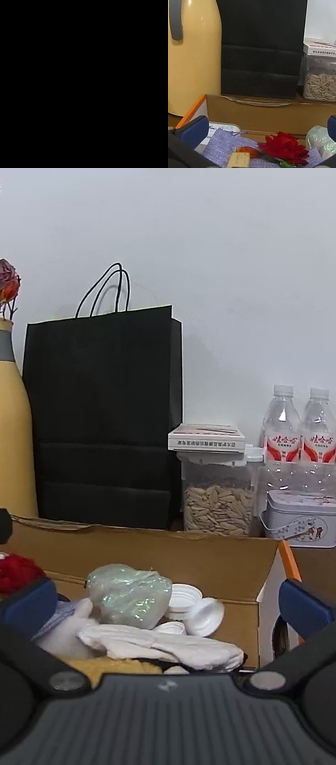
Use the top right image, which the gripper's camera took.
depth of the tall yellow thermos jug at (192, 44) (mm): 316
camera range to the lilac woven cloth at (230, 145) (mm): 218
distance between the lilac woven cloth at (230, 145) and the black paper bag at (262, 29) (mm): 308
